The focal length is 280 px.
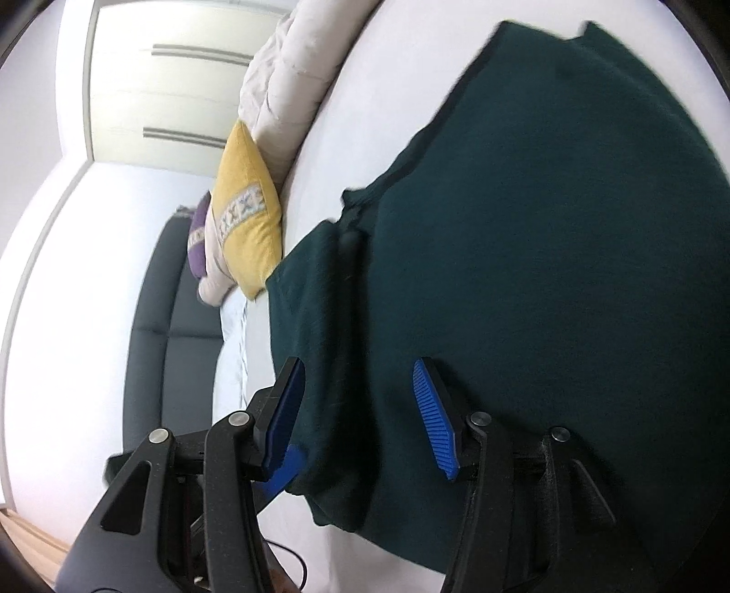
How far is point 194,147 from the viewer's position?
206.4cm

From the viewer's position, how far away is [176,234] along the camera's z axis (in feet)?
5.94

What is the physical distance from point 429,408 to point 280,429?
0.05 m

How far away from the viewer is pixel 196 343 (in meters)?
1.59

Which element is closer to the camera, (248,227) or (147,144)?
(248,227)

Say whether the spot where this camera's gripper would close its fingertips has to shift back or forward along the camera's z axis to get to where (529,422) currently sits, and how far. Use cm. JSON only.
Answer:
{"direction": "back", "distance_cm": 5.1}

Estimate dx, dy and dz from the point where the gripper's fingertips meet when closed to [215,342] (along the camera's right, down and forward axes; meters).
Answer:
(-0.926, 0.243, 1.506)

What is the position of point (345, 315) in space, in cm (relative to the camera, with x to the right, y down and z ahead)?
(-0.9, 1.0, 17.5)

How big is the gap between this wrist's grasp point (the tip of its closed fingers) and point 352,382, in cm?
3.2

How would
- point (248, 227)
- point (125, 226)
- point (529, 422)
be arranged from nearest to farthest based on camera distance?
point (529, 422) < point (248, 227) < point (125, 226)

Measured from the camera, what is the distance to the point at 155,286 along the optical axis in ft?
5.26

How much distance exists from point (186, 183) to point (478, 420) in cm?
312.8

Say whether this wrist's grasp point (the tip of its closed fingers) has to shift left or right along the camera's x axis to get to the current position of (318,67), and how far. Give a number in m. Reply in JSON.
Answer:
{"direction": "left", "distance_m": 0.073}

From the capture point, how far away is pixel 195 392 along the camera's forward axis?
4.905 ft

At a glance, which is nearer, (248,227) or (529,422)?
(529,422)

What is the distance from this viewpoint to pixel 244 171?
0.54 metres

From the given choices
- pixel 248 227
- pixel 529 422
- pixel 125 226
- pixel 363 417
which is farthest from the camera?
pixel 125 226

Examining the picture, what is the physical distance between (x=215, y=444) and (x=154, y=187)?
121.60 inches

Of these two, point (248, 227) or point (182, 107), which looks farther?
point (182, 107)

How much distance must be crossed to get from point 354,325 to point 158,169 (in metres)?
3.19

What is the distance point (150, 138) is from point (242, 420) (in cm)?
303.2

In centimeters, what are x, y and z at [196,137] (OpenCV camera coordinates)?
(-149.3, -148.4, 196.2)

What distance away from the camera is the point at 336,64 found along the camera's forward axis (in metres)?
0.38

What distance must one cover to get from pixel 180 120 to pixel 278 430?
278.2cm

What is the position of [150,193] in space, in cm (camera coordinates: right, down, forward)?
(-205.2, -104.0, 207.4)

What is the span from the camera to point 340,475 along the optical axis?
0.14 m

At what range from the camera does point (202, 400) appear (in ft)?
4.90
